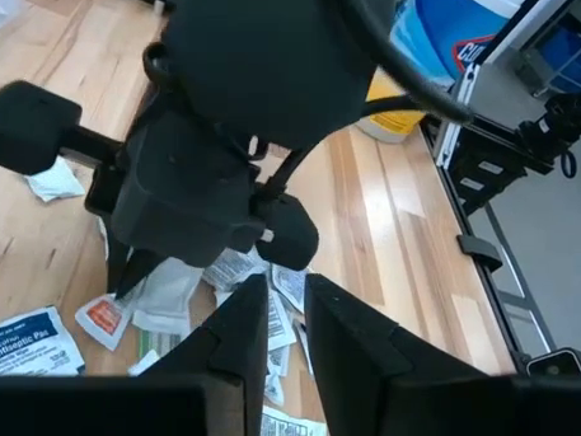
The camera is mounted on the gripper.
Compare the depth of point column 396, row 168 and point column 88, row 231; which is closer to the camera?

point column 88, row 231

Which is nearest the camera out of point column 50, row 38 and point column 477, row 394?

point column 477, row 394

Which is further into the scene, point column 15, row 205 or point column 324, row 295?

point column 15, row 205

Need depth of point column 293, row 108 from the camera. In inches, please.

4.9 in

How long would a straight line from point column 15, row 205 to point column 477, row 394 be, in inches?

12.1 in

